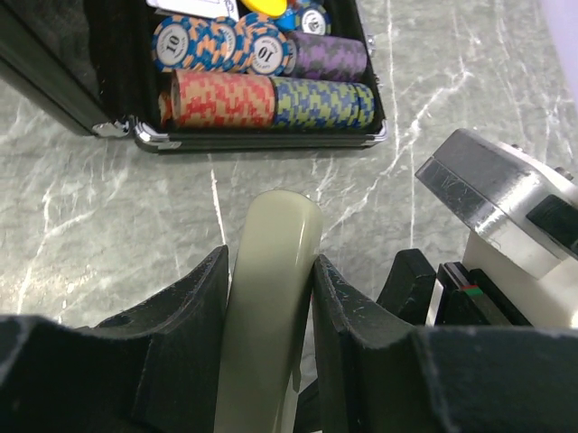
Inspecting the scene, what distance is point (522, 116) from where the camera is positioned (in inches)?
18.97

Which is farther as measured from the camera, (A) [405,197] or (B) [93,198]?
(A) [405,197]

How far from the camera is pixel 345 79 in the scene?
0.305 meters

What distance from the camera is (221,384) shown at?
117mm

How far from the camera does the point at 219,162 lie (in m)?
0.276

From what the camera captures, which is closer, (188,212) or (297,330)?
(297,330)

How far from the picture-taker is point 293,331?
4.82 inches

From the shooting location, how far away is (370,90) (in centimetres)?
30.0

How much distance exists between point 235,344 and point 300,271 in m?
0.034

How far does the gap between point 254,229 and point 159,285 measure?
14.0 cm

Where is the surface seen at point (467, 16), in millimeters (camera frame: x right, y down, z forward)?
(245, -276, 477)

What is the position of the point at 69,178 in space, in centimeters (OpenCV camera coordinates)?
(-14.2, -2.7, 22.9)

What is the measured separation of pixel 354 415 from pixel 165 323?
0.042 m

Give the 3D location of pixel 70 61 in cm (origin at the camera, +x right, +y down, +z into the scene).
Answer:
(-11.3, -8.2, 18.2)

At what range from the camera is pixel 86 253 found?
223 millimetres

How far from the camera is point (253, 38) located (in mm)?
268

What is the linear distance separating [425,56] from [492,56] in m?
0.138

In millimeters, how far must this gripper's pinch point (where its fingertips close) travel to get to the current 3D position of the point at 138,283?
127

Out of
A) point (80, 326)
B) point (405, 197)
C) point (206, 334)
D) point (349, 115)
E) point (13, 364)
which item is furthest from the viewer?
point (405, 197)

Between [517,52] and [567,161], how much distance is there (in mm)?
175

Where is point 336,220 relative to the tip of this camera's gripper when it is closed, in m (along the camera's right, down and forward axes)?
(0.048, -0.016, 0.162)

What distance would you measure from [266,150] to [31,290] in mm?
188

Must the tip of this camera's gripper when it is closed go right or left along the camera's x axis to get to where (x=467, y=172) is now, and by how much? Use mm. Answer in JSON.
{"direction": "right", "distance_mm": 63}

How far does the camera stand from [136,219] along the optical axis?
24.1cm

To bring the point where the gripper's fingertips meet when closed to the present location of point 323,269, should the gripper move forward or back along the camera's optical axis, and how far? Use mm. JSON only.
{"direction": "back", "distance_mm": 30}

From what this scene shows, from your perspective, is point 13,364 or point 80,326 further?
point 80,326

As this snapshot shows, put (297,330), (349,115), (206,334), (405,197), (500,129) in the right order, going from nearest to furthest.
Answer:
(206,334)
(297,330)
(349,115)
(405,197)
(500,129)
